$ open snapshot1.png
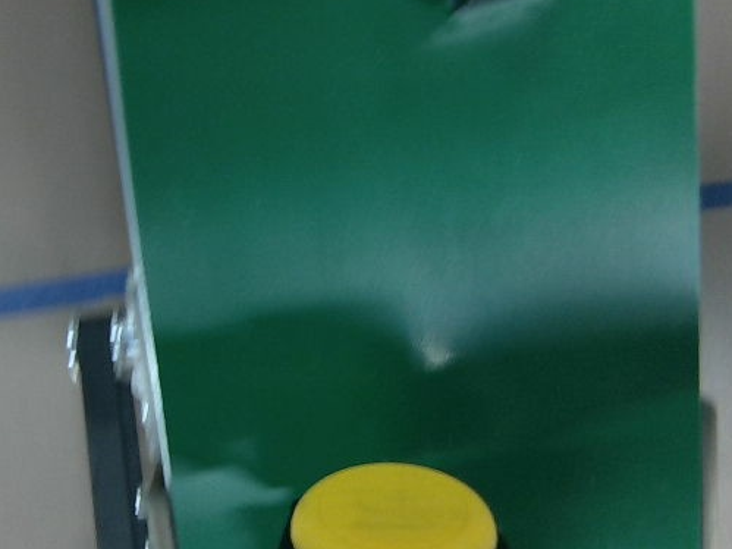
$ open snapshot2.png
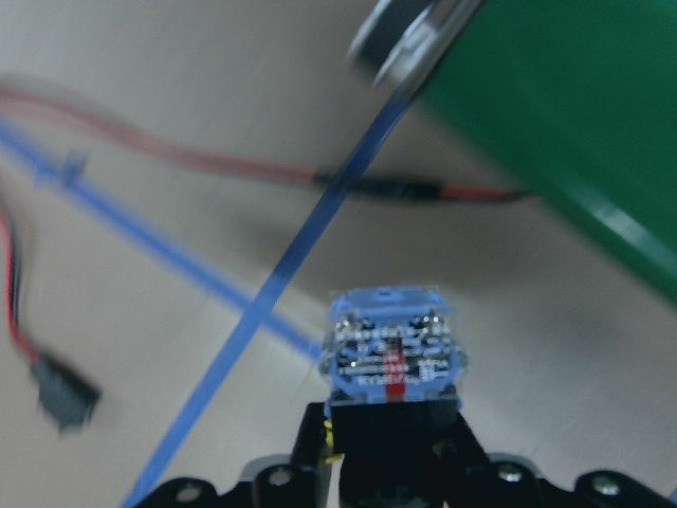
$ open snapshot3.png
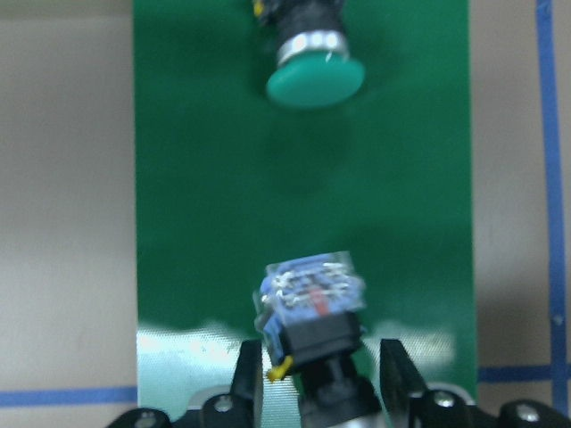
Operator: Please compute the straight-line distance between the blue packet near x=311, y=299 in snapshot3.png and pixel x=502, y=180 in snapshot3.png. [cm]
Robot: 16.9 centimetres
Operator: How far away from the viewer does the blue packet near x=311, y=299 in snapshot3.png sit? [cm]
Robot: 15.1 centimetres
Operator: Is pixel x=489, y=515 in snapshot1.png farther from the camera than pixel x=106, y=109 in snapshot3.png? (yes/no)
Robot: No
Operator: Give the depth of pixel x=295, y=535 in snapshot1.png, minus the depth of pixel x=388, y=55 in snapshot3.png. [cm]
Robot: -4.2 centimetres
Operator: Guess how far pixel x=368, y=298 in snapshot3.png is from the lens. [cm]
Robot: 17.9 centimetres
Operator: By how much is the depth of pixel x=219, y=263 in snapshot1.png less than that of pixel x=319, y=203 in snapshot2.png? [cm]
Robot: 7.2 centimetres
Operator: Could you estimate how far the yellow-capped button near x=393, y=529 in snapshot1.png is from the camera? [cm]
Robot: 13.8 centimetres
